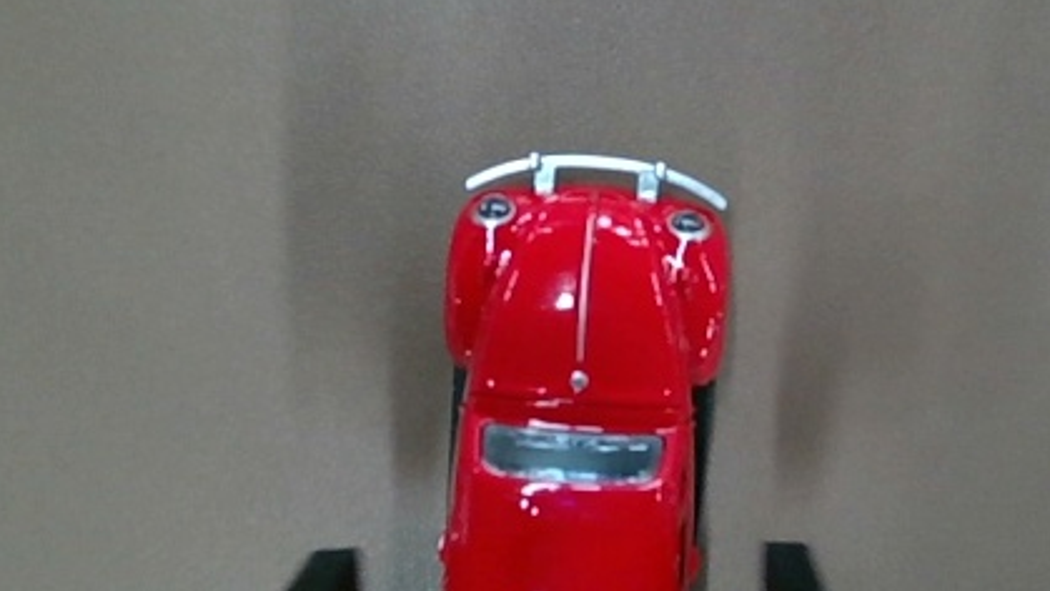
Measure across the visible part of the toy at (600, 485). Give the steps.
Physical size ≈ 3.6 cm
Edge pixels: (449, 478), (700, 491)
Size in the image = √((700 − 449)² + (491 − 478)²) = 251 px
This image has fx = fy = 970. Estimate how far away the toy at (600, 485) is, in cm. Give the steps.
Depth = focal length × physical size / size in the image = 970 × 3.6 / 251 = 13.9 cm
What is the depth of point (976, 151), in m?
0.16
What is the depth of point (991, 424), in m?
0.17
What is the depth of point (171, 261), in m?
0.16
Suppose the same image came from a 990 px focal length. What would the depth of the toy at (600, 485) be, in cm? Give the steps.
Depth = focal length × physical size / size in the image = 990 × 3.6 / 251 = 14.2 cm
